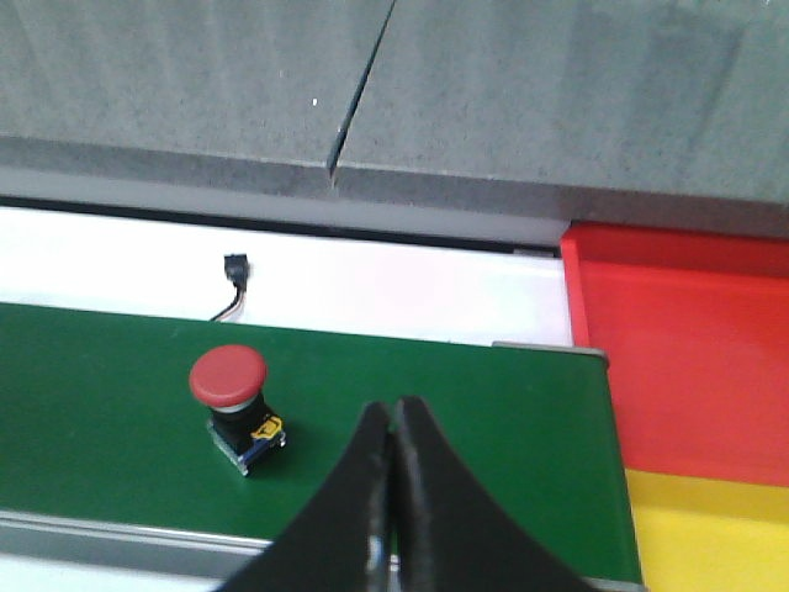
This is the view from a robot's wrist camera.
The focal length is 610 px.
<question>Right or left: which way to slide the gripper toward the yellow tray near [710, 535]? Answer in a sentence.</question>
<answer>Measured against the claw, the yellow tray near [710, 535] lies right.</answer>
<question>In the eye-in-hand camera, how far vertically is the yellow tray near [710, 535] from the gripper's approach line? Answer in a sentence.</question>
<answer>On the wrist cam picture, the yellow tray near [710, 535] is away from where the fingers aim, vertically, by 220 mm down.</answer>
<question>Which side of the fingers is the red button near [228, 375] on, and how far over? Answer in a sentence.</question>
<answer>The lateral shift required before the jaws line up with the red button near [228, 375] is 86 mm left.</answer>
